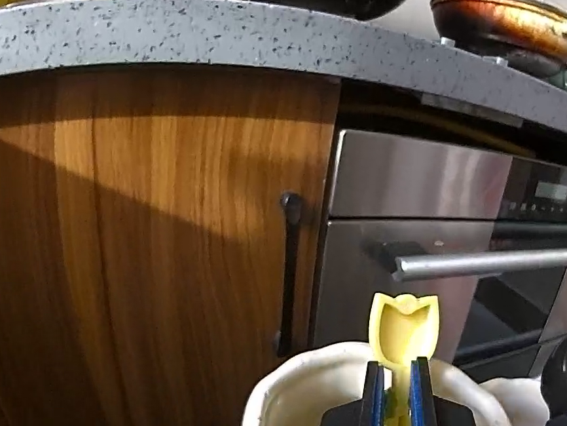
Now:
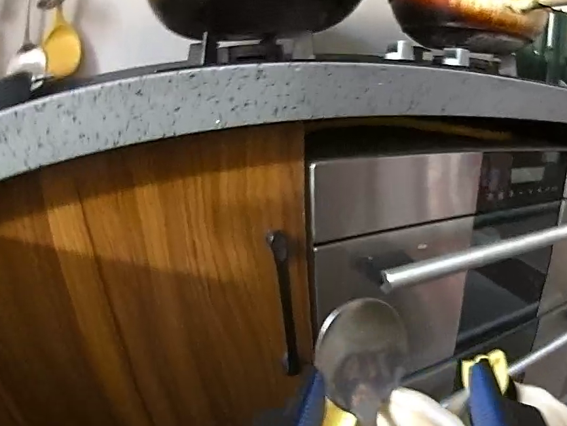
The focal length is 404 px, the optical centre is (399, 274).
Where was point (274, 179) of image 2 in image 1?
[301, 138]
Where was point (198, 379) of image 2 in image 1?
[179, 343]
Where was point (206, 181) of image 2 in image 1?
[229, 125]
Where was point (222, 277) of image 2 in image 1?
[225, 233]
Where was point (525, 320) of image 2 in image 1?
[526, 344]
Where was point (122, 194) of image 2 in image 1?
[139, 120]
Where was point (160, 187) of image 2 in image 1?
[180, 121]
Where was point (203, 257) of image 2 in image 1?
[209, 207]
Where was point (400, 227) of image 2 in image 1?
[419, 217]
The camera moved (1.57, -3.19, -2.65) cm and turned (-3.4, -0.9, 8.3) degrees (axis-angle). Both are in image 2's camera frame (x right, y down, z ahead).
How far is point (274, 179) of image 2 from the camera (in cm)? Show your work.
Match in image 1: (301, 138)
Lens distortion: too large to triangulate
Depth by eye ≈ 31.3 cm
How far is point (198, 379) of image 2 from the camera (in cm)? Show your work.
Match in image 1: (179, 343)
Lens distortion: too large to triangulate
Depth by eye ≈ 34.2 cm
